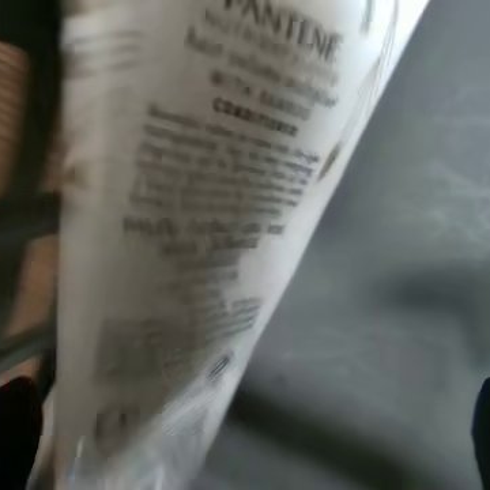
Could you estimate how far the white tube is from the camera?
~2.4 inches
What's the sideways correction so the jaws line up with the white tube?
Left by 0.1 inches
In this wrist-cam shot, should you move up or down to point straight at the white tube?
Up
